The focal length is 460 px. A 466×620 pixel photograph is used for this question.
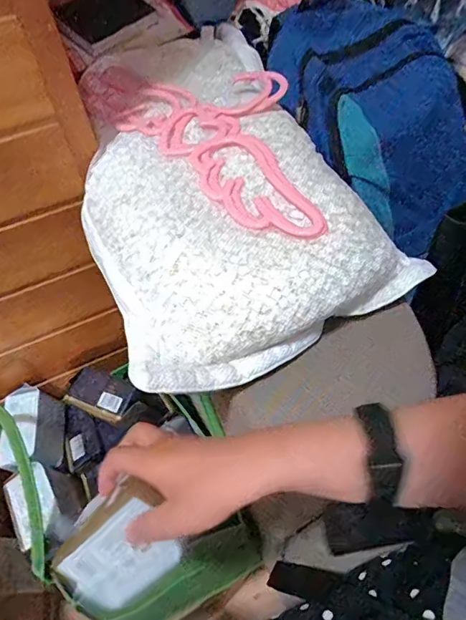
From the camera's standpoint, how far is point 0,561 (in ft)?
2.129

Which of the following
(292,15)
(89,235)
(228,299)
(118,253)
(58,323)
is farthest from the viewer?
(58,323)

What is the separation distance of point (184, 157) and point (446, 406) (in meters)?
0.347

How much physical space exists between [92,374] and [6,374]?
0.149m

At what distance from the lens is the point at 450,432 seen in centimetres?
31.7

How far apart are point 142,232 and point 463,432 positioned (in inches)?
12.12

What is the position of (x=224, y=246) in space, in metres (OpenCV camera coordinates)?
(-0.008, -0.056, 0.402)

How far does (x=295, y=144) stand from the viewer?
497 mm

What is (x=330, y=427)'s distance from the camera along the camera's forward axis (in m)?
0.306

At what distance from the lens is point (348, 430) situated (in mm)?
304

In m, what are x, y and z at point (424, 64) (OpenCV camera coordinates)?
(0.266, -0.343, 0.635)

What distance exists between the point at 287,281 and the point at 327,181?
142 millimetres

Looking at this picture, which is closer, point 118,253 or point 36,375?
point 118,253

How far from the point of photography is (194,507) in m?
0.304

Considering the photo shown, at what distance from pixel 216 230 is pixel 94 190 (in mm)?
162

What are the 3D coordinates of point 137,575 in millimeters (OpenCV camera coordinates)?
(-71, 197, 338)

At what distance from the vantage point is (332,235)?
408 mm

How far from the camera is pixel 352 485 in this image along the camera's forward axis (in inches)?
11.81

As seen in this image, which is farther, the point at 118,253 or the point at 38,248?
the point at 38,248

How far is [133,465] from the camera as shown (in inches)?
12.62

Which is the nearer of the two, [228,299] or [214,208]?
[228,299]

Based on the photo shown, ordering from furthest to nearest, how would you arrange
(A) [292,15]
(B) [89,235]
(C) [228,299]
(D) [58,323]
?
(D) [58,323]
(A) [292,15]
(B) [89,235]
(C) [228,299]

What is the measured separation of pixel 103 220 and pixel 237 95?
235 mm
